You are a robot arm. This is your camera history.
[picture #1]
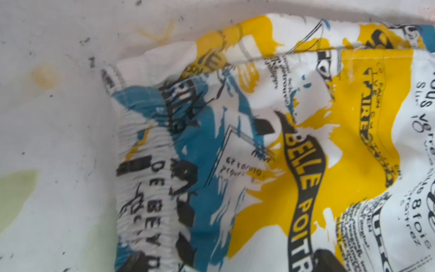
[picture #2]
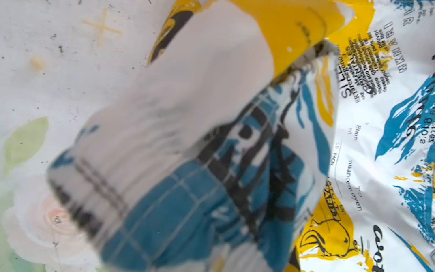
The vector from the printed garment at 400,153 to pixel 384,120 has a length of 4.2 cm.
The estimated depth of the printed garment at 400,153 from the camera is 27.5 cm.
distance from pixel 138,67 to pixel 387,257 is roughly 29.2 cm
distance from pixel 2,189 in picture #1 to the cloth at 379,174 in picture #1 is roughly 20.6 cm
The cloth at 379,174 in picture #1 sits 16.4 cm from the camera.
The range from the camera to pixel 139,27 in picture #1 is 15.6 cm.
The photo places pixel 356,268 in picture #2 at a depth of 26.5 cm.
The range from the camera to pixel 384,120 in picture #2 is 26.1 cm.
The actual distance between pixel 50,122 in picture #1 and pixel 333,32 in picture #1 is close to 17.4 cm.
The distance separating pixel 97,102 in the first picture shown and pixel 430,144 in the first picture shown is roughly 22.0 cm.
